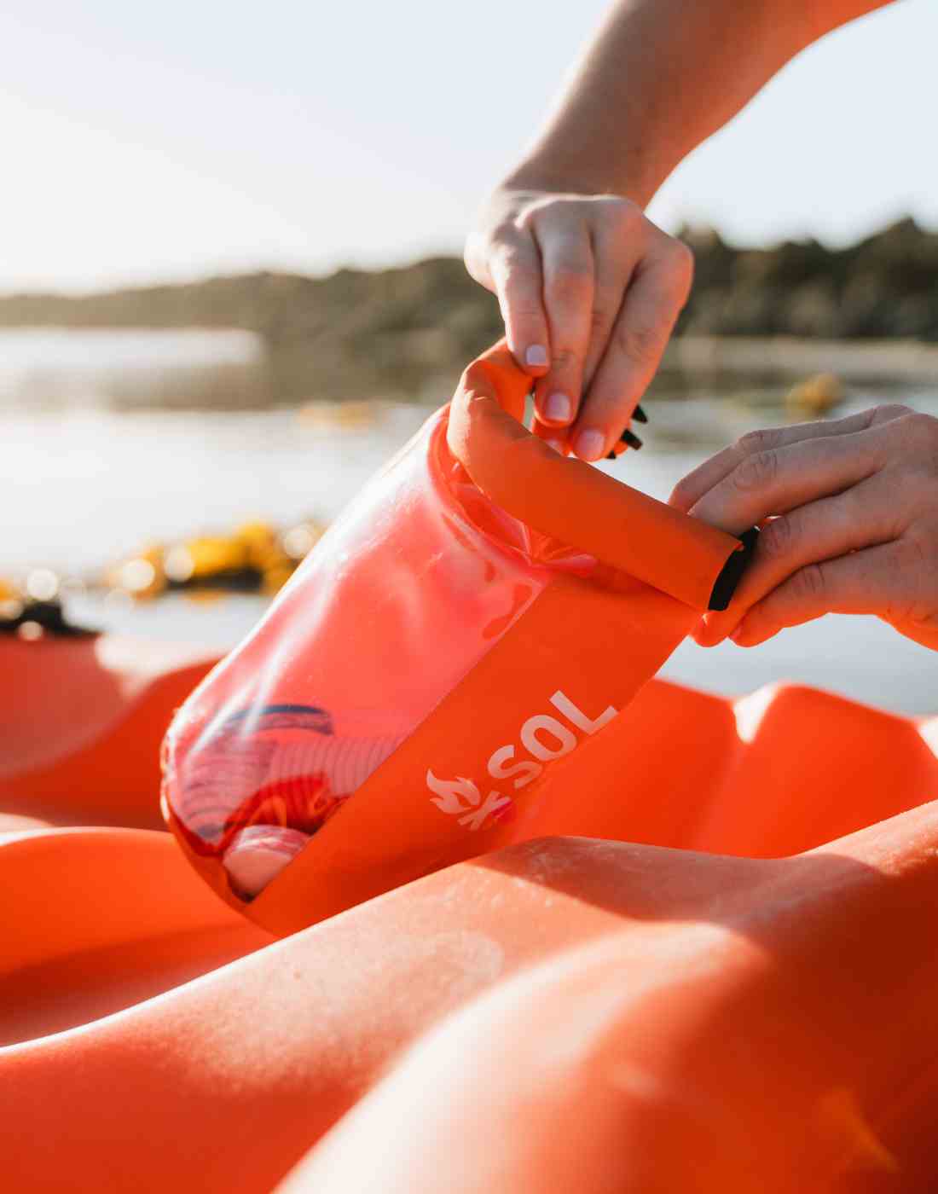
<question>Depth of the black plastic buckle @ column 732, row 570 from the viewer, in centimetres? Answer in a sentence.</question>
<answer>The camera sees the black plastic buckle @ column 732, row 570 at a depth of 71 cm.</answer>
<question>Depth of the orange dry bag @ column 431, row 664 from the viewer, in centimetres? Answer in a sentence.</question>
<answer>The camera sees the orange dry bag @ column 431, row 664 at a depth of 76 cm.</answer>
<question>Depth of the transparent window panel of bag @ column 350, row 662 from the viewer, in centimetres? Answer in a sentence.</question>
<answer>The camera sees the transparent window panel of bag @ column 350, row 662 at a depth of 78 cm.</answer>
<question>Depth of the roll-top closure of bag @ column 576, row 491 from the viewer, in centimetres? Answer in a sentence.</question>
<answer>The camera sees the roll-top closure of bag @ column 576, row 491 at a depth of 70 cm.</answer>
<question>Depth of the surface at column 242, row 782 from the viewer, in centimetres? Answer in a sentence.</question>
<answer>The camera sees the surface at column 242, row 782 at a depth of 79 cm.</answer>
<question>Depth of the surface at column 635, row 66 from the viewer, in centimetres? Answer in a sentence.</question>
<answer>The camera sees the surface at column 635, row 66 at a depth of 97 cm.</answer>
